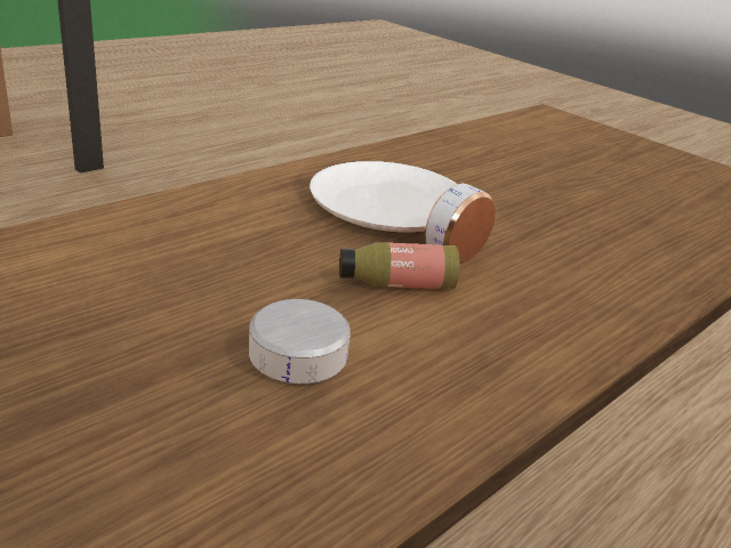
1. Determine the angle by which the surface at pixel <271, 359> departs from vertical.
around 0°
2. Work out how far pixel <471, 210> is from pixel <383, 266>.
around 12 cm
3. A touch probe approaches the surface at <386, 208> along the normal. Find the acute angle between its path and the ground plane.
around 90°
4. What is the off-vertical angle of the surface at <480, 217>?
around 0°
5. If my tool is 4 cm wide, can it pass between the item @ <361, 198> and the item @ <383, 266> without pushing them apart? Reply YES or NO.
YES
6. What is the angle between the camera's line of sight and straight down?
around 60°
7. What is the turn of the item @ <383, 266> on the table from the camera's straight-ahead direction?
around 81°
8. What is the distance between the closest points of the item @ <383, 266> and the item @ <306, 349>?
around 8 cm
